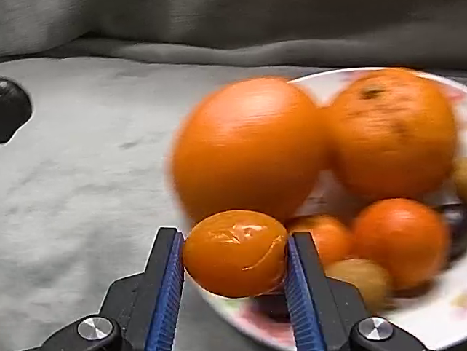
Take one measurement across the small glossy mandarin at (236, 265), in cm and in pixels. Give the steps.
Actual size ≈ 2.5 cm
Endpoints: (236, 210), (236, 298)
Size in pixels = 298 - 210 = 88 px
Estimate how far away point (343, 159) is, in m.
0.20
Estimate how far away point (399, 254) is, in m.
0.16
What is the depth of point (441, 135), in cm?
18.6
